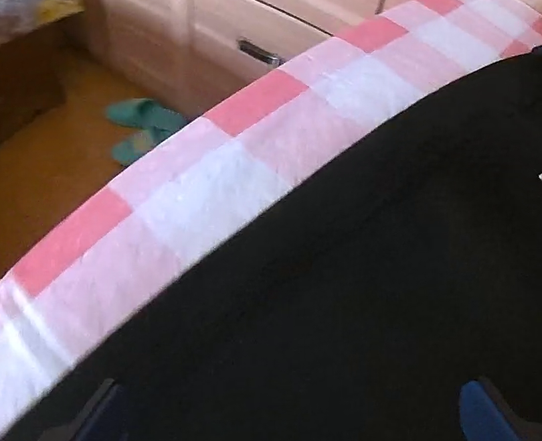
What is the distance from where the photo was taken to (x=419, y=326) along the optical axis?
0.153 metres

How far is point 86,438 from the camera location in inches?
3.16

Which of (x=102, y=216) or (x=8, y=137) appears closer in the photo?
(x=102, y=216)

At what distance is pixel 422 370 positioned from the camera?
0.143 metres

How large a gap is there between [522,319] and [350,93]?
5.74 inches

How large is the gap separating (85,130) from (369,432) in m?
1.096

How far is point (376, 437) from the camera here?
12.9cm

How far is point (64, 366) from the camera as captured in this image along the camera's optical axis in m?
0.132

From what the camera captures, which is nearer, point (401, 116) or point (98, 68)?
point (401, 116)

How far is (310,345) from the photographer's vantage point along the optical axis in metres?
0.146

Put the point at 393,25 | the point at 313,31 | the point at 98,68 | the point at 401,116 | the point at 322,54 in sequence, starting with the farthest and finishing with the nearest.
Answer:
the point at 98,68, the point at 313,31, the point at 393,25, the point at 322,54, the point at 401,116

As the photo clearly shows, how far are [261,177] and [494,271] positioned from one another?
11.4 cm

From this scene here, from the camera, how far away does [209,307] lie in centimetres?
14.7

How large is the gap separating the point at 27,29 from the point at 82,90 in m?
0.326

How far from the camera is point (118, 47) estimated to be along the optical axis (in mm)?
1039

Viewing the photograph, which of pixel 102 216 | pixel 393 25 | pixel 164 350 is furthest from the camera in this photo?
pixel 393 25

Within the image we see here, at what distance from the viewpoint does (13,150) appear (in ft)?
3.189

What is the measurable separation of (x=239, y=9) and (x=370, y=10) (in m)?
0.263

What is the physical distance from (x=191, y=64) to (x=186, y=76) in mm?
52

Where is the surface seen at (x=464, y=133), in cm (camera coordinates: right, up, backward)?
(10.0, 4.8, -19.6)

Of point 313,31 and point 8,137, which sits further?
point 8,137

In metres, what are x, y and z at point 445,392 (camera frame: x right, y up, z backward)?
(0.068, -0.065, -0.139)

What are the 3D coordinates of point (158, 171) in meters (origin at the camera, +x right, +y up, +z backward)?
(-0.050, 0.022, -0.178)
